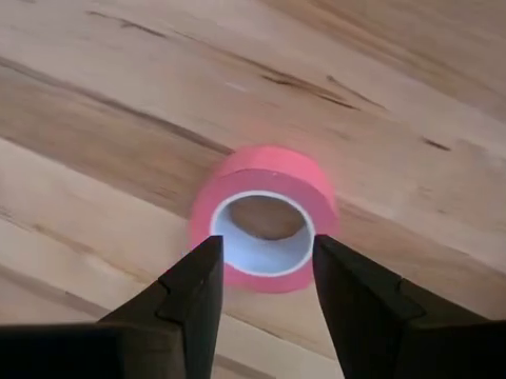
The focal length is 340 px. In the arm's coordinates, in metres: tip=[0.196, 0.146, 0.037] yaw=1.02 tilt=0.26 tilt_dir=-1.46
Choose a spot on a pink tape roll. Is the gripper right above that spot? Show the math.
Pink tape roll: at (264, 219)
Spot straight below the gripper: (282, 208)
Offset right in the picture ≈ -0.010 m
Offset up in the picture ≈ -0.022 m
Picture right, in the arm's axes = (cos(yaw), sin(yaw)) = (cos(1.02), sin(1.02)) = (0.523, 0.852)
Picture up, in the arm's axes = (-sin(yaw), cos(yaw)) = (-0.852, 0.523)
Move = offset right × picture right + offset up × picture up = -0.010 × (0.523, 0.852) + (-0.022) × (-0.852, 0.523) = (0.014, -0.020) m
Goal = tip + move = (0.196, 0.146) + (0.014, -0.020) = (0.210, 0.126) m
Distance to move = √(0.014² + (-0.020)²) = 0.024 m
Lined up (within 0.02 m)? 0.024 ≥ 0.02, so no
